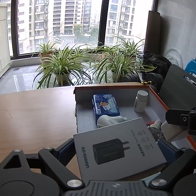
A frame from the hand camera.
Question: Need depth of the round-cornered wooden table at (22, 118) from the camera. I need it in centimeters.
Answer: I'd say 32.5 cm.

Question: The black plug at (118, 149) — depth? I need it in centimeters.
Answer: Somewhere near 12.2 cm.

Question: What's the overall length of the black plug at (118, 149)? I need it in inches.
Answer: It comes to about 1.1 in.

